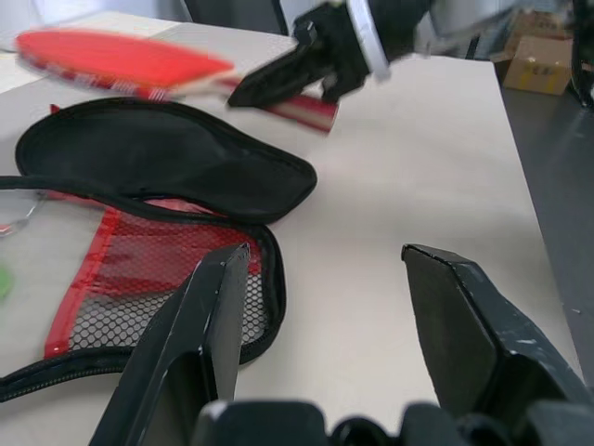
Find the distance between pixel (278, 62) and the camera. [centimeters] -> Pixel (278, 62) sits 26.2 cm from the camera.
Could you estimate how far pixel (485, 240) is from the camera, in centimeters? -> In camera coordinates, pixel (485, 240) has a depth of 27.7 cm.
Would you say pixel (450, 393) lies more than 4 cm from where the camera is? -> Yes
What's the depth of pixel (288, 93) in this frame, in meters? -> In camera coordinates, pixel (288, 93) has a depth of 0.273 m.
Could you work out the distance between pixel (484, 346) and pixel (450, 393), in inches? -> From pixel (484, 346) to pixel (450, 393) it is 0.7 in.
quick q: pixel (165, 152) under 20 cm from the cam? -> No
